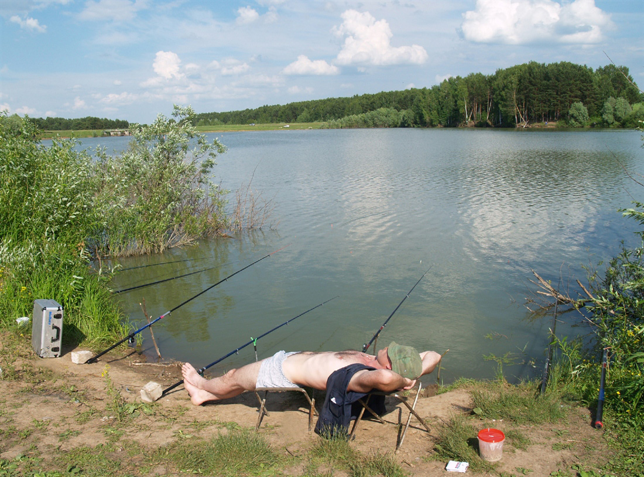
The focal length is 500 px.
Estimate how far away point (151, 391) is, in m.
5.223
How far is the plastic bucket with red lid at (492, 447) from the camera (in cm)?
386.3
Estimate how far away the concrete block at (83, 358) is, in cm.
609.8
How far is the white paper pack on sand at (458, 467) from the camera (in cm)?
384.2
